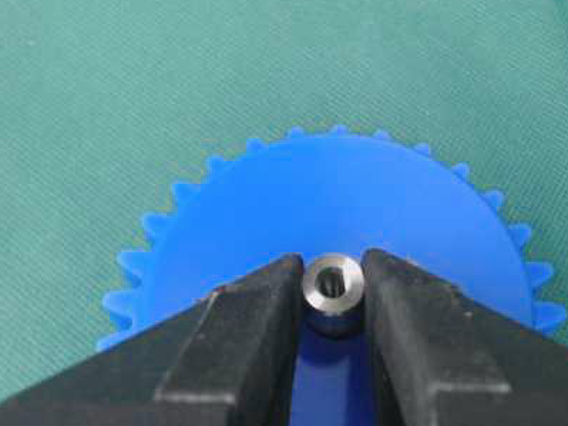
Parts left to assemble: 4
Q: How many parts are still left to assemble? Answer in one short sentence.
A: There are 4 parts left to assemble.
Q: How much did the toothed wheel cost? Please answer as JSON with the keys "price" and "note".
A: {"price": null, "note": "The photo can't tell me what it cost."}
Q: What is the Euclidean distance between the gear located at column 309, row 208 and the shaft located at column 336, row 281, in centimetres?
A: It comes to 1.7 centimetres.
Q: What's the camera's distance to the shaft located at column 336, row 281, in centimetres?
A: The shaft located at column 336, row 281 sits about 16.4 centimetres away.
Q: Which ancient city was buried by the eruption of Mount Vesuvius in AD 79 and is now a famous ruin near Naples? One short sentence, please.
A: The city was Pompeii.
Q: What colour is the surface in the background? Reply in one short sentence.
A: The surface in the background is green.
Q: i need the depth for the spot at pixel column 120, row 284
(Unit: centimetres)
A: It's about 19.6 centimetres away.
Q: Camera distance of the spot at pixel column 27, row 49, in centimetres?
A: About 22.2 centimetres from the camera.
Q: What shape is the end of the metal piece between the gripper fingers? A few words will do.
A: Round, like a ring
